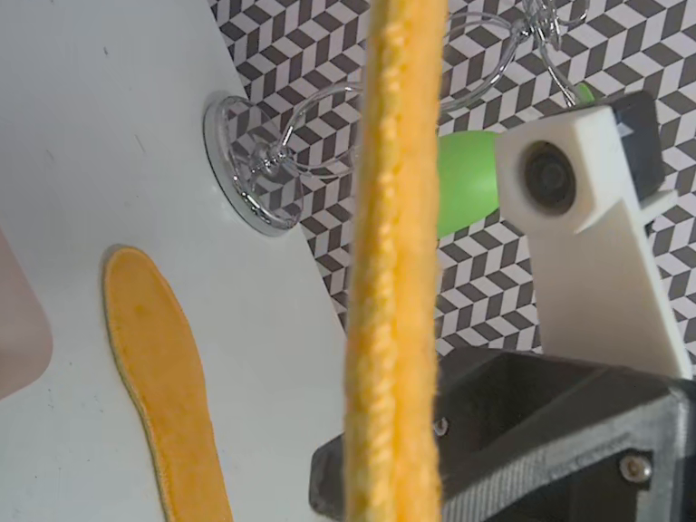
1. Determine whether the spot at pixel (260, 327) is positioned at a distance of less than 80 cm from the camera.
yes
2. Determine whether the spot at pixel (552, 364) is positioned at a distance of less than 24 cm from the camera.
yes
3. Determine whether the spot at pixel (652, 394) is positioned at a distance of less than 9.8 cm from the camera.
no
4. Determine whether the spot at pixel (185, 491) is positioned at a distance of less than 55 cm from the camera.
yes
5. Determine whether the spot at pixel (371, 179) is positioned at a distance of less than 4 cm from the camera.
no
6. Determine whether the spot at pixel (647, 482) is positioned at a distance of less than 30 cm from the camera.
yes
